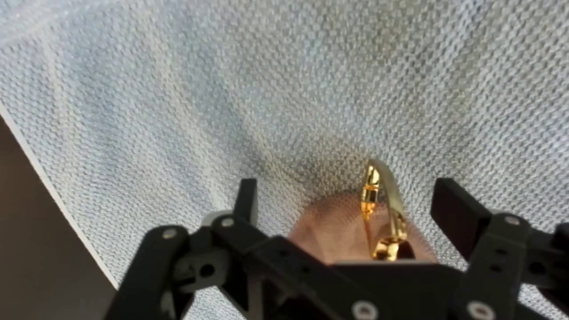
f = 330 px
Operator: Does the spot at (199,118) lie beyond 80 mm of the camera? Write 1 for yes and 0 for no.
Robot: 1
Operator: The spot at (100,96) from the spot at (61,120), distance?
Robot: 31 mm
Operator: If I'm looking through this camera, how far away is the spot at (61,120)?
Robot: 195 mm
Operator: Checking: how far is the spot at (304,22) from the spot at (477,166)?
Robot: 127 mm
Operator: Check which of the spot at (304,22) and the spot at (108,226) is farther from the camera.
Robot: the spot at (108,226)
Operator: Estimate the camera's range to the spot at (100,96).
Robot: 187 mm
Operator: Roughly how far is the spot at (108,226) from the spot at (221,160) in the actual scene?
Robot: 109 mm
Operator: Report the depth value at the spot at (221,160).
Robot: 199 mm
